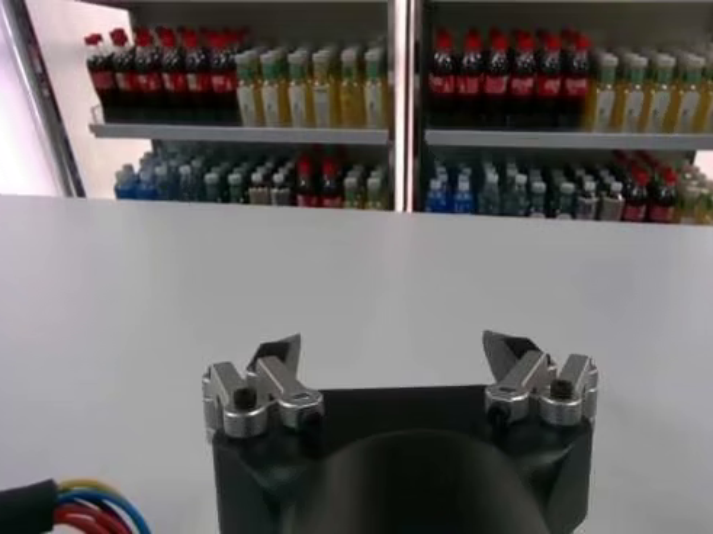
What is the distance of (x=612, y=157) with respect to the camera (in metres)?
1.413

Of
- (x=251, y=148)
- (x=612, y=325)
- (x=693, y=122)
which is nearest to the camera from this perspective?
(x=612, y=325)

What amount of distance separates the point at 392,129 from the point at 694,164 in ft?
3.416

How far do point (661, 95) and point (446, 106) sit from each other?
0.554m

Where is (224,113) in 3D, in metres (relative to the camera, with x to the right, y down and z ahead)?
(-0.372, -0.436, 1.397)

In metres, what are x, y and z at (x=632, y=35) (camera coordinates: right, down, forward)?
(0.838, -0.704, 1.360)

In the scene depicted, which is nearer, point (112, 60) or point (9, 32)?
point (112, 60)

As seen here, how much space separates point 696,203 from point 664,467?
4.127ft

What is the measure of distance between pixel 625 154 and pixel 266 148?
1.155m

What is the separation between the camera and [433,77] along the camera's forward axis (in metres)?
1.245

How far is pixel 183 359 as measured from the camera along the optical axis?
357mm

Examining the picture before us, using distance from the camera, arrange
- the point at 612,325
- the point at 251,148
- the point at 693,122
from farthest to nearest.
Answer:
the point at 251,148 → the point at 693,122 → the point at 612,325

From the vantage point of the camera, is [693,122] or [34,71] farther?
[34,71]

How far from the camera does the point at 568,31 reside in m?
1.282

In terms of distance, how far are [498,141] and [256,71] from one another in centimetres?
69.1

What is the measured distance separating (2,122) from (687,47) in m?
2.564

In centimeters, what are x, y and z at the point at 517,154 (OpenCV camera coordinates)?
(51.8, -36.1, 148.3)

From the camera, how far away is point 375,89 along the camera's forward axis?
1.286 m

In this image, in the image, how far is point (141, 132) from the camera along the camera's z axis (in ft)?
4.588

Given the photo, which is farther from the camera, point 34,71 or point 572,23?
point 34,71

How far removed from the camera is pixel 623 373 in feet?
1.032

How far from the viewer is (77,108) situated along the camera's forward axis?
210.7 centimetres

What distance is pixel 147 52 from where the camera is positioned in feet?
4.407
